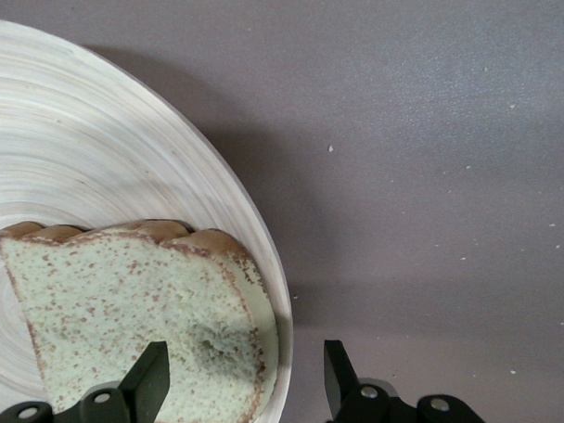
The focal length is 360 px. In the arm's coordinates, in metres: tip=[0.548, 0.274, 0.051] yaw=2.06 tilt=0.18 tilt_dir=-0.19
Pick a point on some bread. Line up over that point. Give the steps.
Bread: pixel (128, 297)
Spot straight below the gripper: (245, 354)
Offset right in the image ≈ -0.058 m
Offset up in the image ≈ 0.022 m
Image right, in the arm's axes = (cos(yaw), sin(yaw)) = (cos(2.06), sin(2.06)) = (-0.470, 0.883)
Image up, in the arm's axes = (-sin(yaw), cos(yaw)) = (-0.883, -0.470)
Move = offset right × image right + offset up × image up = -0.058 × (-0.470, 0.883) + 0.022 × (-0.883, -0.470) = (0.008, -0.062) m
Goal = tip + move = (0.548, 0.274) + (0.008, -0.062) = (0.556, 0.212) m
Distance to move = √(0.008² + (-0.062)²) = 0.063 m
Lined up before the move (within 0.02 m)? 0.063 ≥ 0.02, so no
